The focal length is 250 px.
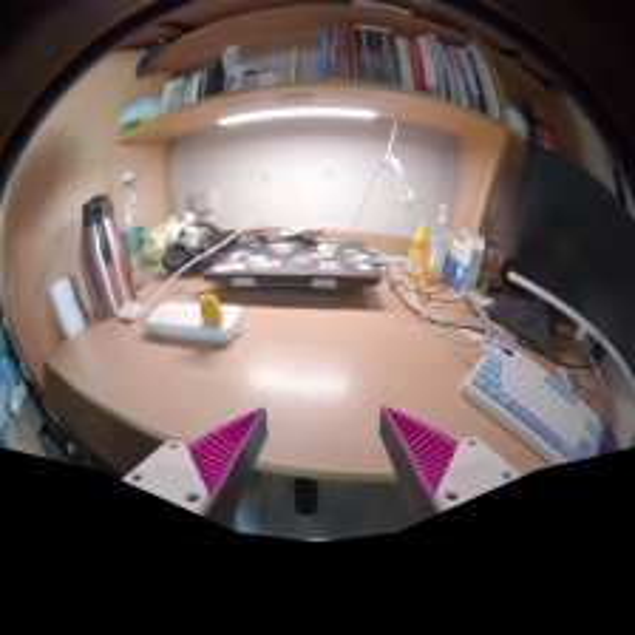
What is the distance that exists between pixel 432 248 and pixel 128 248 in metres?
0.791

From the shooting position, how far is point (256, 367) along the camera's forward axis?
330mm

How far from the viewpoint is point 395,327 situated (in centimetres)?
42.1

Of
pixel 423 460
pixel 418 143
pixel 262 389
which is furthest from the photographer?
pixel 418 143

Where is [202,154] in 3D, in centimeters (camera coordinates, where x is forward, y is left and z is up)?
(71.2, 43.8, 61.6)

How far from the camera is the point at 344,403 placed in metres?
0.282

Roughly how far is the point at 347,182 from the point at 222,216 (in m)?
0.482

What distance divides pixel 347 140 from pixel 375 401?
0.806 m

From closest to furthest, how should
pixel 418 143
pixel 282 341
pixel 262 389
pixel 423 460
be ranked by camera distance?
pixel 423 460
pixel 262 389
pixel 282 341
pixel 418 143

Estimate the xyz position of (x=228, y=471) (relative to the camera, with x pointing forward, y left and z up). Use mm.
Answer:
(81, 37, -63)

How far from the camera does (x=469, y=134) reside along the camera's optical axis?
444mm

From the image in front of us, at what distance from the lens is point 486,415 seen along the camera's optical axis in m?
0.250

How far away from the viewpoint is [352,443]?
23.5cm

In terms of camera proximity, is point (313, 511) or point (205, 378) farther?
point (313, 511)

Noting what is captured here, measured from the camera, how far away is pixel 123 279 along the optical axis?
42.6 cm

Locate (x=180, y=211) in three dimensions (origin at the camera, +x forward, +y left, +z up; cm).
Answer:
(83.6, 56.7, 43.4)

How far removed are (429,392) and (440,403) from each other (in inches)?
0.93

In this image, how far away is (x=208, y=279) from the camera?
1.510ft

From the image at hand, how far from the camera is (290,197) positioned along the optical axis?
2.646 feet

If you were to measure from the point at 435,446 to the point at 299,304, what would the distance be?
404 millimetres

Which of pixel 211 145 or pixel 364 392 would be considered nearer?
pixel 364 392

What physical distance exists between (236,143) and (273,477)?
1.308 m

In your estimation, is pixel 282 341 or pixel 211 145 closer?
pixel 282 341
